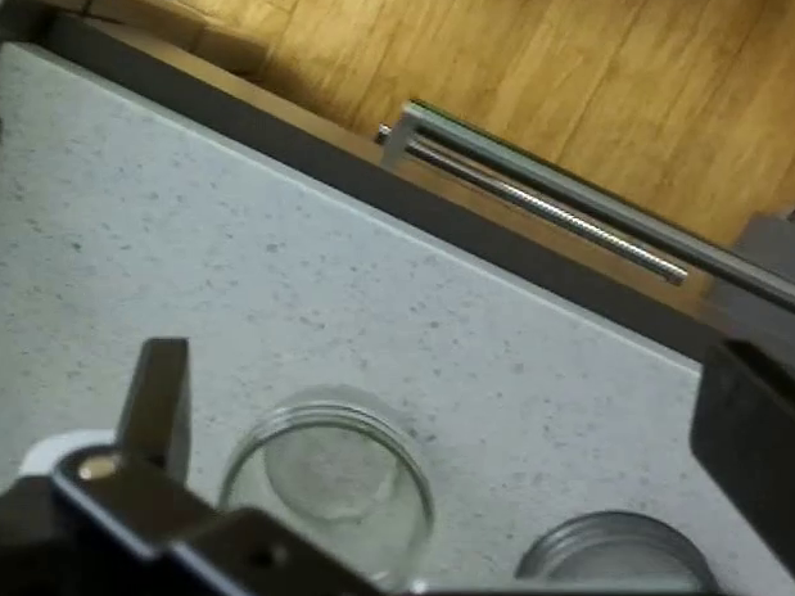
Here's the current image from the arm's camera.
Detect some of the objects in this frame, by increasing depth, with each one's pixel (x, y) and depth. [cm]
round metal lid: [623, 546]; 41.8 cm
clear glass jar: [338, 466]; 42.6 cm

